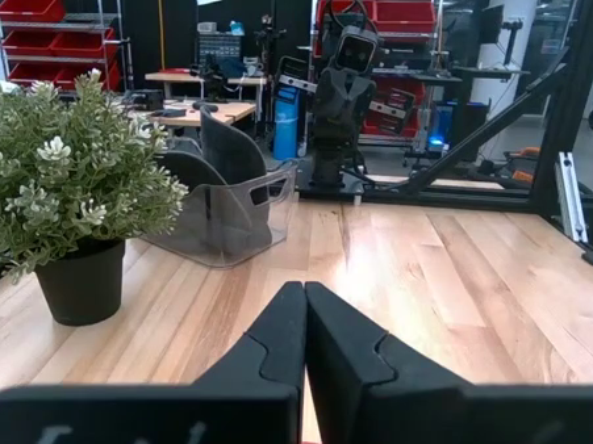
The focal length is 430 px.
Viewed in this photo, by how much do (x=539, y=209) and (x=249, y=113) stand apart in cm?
183.3

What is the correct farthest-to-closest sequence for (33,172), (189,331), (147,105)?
(147,105), (189,331), (33,172)

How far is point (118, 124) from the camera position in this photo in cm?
36.6

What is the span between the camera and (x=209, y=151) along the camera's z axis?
0.529m

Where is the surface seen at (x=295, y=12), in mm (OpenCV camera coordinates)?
(-23, -2282, 4664)

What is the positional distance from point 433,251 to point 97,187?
0.439 metres

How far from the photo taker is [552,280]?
53.7cm

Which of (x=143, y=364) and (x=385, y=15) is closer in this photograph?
(x=143, y=364)

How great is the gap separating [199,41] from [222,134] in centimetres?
483.5

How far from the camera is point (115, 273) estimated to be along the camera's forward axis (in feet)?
1.268

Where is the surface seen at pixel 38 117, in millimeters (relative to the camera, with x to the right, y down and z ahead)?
(-194, -79, 306)

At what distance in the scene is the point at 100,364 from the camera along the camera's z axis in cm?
34.4

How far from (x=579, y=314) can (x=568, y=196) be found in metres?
0.289

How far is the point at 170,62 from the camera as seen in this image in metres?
4.957

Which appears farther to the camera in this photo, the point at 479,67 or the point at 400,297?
the point at 479,67

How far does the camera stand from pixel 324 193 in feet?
2.493

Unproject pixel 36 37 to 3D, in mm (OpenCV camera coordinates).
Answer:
(-3110, -2209, 4865)

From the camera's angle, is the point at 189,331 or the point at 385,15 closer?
the point at 189,331

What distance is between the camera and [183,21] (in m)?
4.814

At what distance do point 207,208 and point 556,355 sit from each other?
0.384 metres

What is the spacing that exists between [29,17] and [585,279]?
5989mm

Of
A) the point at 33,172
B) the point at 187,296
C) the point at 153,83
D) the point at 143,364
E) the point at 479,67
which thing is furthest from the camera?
the point at 153,83

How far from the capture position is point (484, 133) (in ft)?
2.380
